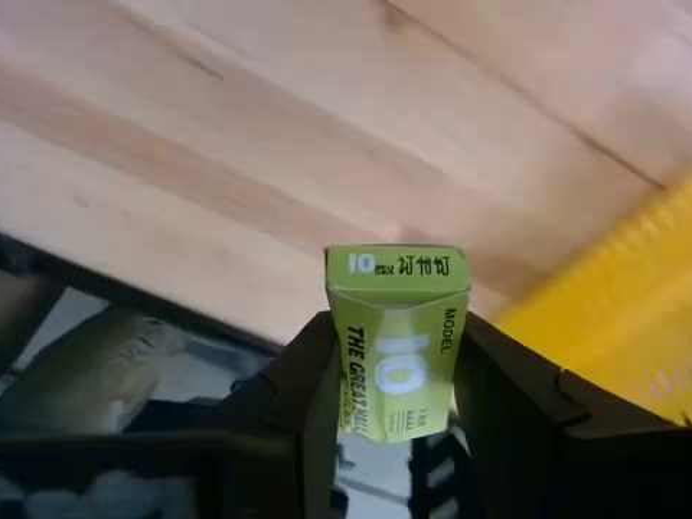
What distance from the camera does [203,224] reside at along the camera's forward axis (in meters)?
0.243

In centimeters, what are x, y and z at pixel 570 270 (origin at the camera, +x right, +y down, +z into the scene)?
(11.2, 0.5, 22.9)

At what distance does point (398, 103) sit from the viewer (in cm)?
19.4

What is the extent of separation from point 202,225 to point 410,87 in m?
0.125

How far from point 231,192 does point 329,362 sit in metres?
0.166

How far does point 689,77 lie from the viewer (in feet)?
0.578

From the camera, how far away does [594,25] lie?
0.168m

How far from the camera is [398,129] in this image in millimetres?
201

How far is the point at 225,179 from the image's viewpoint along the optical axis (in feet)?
0.736

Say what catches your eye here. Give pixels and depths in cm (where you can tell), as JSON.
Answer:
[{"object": "yellow bin", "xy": [679, 332]}, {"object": "small lime-green box", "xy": [394, 339], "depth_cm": 8.7}]

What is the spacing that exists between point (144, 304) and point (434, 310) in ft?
0.775

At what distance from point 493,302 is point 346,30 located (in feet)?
0.506

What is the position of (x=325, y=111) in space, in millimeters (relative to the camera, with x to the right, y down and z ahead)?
(-9, -63, 199)

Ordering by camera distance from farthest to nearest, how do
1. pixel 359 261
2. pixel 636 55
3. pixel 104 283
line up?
1. pixel 104 283
2. pixel 636 55
3. pixel 359 261

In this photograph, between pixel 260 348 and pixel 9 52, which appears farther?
pixel 260 348

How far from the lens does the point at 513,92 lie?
0.186 m

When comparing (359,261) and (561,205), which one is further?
(561,205)

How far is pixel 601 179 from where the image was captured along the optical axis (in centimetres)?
20.5
